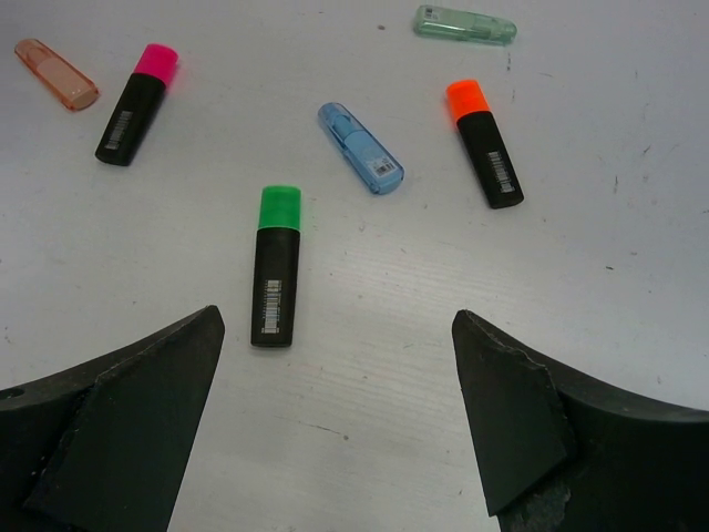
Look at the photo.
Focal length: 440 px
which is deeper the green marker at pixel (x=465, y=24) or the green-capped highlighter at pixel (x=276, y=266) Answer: the green marker
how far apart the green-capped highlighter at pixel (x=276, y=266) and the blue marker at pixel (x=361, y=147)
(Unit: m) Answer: ~0.105 metres
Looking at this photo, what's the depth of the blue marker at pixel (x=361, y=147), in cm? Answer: ~30.1 centimetres
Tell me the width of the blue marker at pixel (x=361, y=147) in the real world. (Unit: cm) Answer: ~2.4 centimetres
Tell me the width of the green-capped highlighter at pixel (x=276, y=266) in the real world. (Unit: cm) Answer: ~2.6 centimetres
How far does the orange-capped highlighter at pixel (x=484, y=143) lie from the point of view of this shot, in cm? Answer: ~30.4 centimetres
